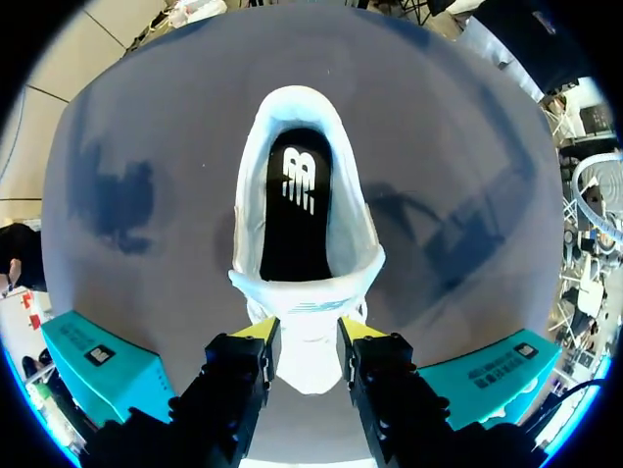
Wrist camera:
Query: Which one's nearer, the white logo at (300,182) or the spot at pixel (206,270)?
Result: the white logo at (300,182)
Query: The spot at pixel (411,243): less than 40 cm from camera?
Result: yes
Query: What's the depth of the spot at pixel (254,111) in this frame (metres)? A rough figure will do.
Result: about 0.22 m
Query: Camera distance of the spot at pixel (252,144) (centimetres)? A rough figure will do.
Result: about 14 cm
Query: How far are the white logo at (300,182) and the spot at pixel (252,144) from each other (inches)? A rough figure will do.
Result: about 2 in
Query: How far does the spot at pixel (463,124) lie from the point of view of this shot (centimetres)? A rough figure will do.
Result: about 22 cm
